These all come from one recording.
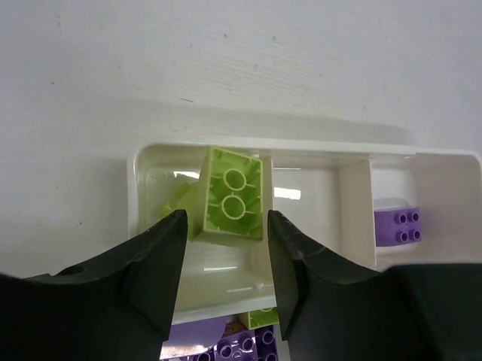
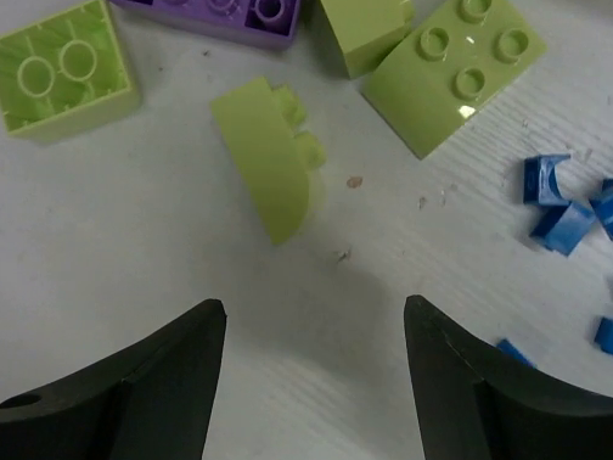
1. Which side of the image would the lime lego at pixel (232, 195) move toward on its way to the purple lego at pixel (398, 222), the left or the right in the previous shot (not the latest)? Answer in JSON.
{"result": "right"}
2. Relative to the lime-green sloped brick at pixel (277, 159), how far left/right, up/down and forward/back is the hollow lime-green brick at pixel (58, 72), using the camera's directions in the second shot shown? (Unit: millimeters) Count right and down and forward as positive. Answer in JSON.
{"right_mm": -76, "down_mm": -33, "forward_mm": 16}
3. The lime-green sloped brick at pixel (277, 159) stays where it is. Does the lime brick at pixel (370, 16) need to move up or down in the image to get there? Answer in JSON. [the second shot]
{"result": "down"}
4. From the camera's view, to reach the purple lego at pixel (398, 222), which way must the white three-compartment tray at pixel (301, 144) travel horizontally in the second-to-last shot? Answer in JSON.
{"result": "right"}
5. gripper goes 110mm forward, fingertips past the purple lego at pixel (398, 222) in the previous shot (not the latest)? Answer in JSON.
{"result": true}
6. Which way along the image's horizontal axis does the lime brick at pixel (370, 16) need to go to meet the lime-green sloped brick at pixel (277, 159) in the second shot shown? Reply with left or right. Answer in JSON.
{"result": "left"}
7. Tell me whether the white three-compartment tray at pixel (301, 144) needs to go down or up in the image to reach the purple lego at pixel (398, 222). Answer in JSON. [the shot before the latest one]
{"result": "down"}
